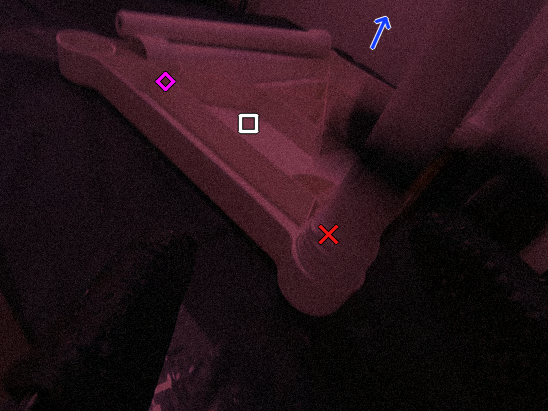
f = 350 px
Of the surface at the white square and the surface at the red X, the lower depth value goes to the surface at the red X.
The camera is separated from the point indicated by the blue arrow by 783 mm.
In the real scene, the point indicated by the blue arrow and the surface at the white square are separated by 570 mm, point to point.
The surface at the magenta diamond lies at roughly 351 mm from the camera.
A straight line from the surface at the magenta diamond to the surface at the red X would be 243 mm long.
